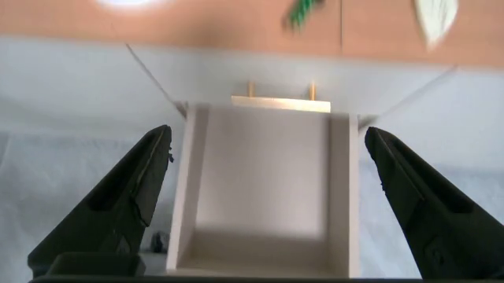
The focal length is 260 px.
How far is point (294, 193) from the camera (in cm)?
60.1
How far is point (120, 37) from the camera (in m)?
0.270
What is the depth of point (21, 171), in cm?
102.2
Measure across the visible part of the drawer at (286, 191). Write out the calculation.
True size ≈ 35.2 cm
Opposite edges: (177, 190), (357, 193)
Size in the image = sqrt((357 - 177)^2 + (193 - 190)^2) = 180 px
